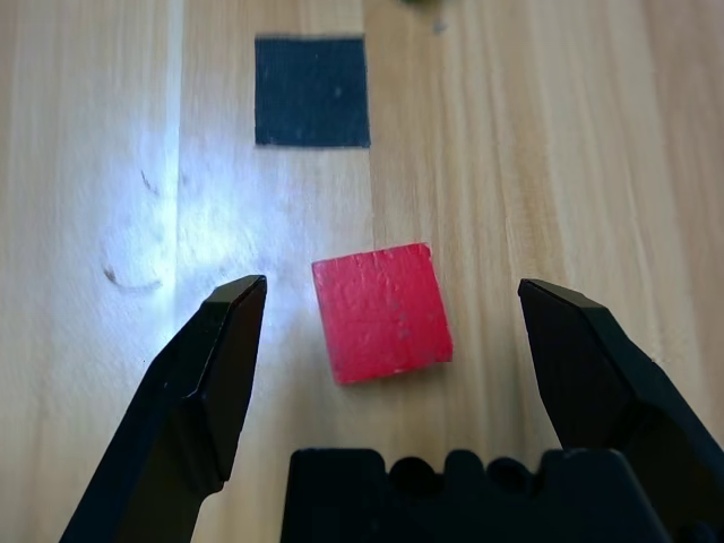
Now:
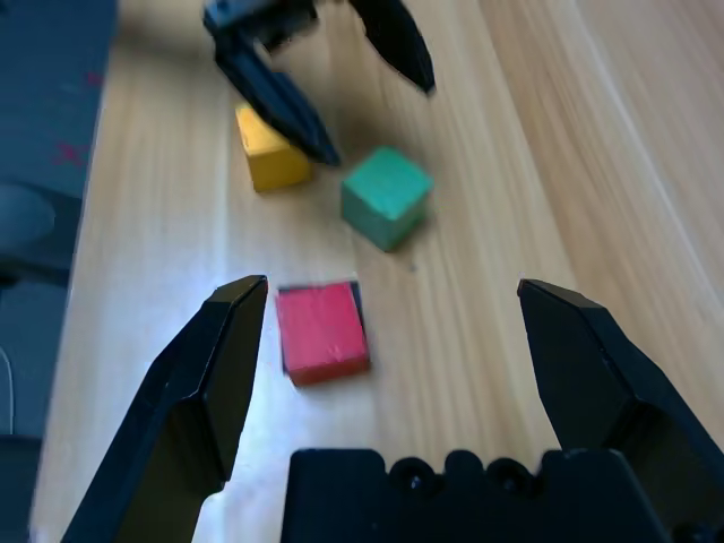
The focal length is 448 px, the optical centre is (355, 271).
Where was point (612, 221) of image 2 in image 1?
out of view
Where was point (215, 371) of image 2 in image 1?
on the gripper
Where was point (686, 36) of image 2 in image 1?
out of view
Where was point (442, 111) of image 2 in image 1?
out of view
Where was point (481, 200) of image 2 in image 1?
out of view
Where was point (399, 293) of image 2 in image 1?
[407, 51]
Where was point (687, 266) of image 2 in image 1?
out of view
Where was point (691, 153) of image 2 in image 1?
out of view
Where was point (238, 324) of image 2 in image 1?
on the gripper
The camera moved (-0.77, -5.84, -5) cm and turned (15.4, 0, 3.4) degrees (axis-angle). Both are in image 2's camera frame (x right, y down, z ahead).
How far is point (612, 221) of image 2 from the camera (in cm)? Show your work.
Match in image 1: out of view, so can't triangulate
Depth ≈ 29.8 cm
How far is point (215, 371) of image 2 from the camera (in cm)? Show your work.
Match in image 1: it moves with the camera, so can't triangulate
Depth ≈ 8.5 cm
